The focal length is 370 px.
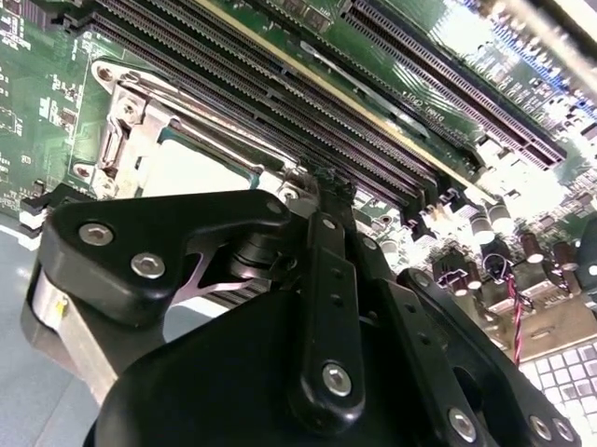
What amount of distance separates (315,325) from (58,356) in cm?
5.7

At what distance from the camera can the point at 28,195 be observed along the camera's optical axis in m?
0.186

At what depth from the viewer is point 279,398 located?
62mm

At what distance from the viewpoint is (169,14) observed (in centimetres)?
11.3

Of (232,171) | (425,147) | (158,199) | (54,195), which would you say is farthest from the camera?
(54,195)

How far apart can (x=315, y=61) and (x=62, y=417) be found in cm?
18.6

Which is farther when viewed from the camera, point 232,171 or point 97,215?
point 232,171

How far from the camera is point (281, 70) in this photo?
12.1 centimetres

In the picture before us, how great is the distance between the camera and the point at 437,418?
0.205 feet

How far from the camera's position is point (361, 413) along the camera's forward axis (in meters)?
0.060

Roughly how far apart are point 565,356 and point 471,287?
45mm

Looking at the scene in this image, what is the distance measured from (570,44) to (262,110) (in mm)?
101

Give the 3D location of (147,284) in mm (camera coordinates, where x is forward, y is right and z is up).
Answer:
(69, -28, -12)

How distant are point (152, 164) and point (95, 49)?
1.77 inches

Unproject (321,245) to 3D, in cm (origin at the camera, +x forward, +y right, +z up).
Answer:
(10.3, 0.7, -0.7)

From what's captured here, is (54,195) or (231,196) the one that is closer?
(231,196)

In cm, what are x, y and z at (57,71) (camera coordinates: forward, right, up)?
(13.5, -8.9, 5.6)

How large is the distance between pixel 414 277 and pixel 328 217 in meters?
0.033

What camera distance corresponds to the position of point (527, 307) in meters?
0.173

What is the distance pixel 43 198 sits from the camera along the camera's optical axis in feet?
0.559

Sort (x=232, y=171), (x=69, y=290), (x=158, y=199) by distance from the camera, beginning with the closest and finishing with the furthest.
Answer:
(x=69, y=290) < (x=158, y=199) < (x=232, y=171)

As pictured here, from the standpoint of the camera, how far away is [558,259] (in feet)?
0.522

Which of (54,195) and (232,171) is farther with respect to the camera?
(54,195)
